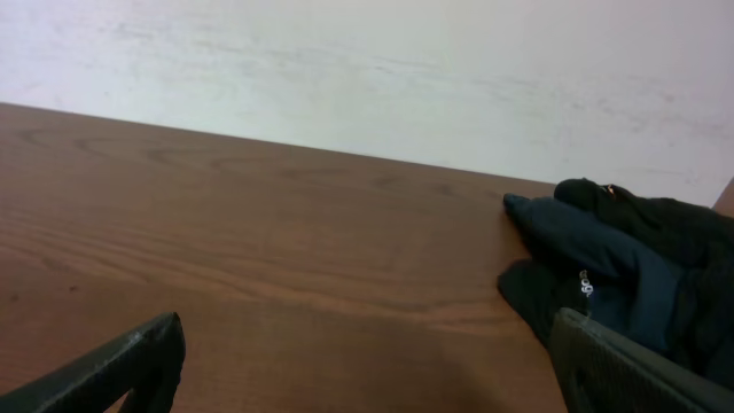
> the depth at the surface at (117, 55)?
566 mm
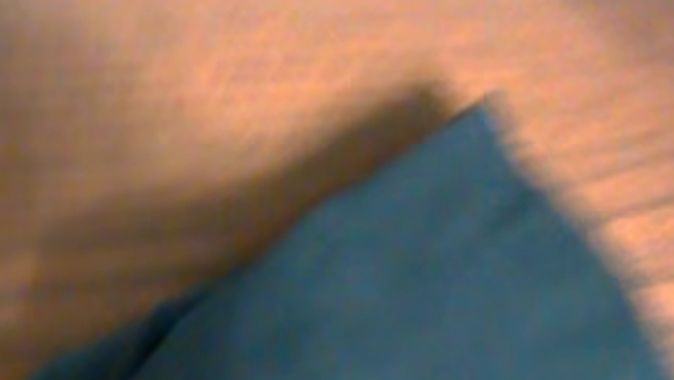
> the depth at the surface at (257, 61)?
219 mm
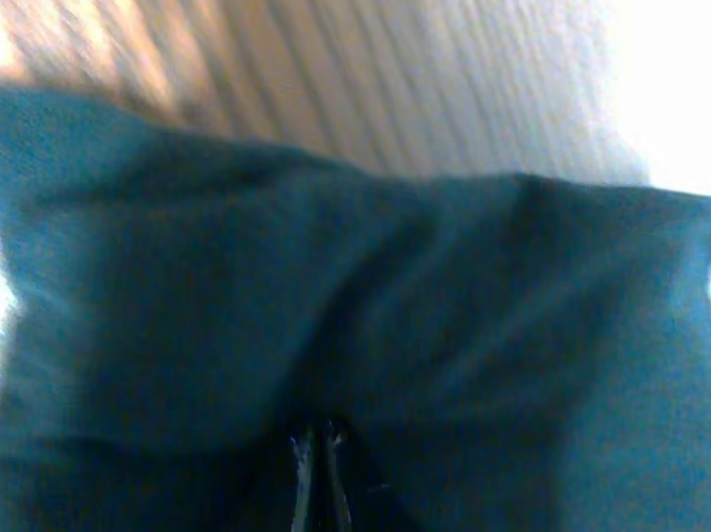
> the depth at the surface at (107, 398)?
86 mm
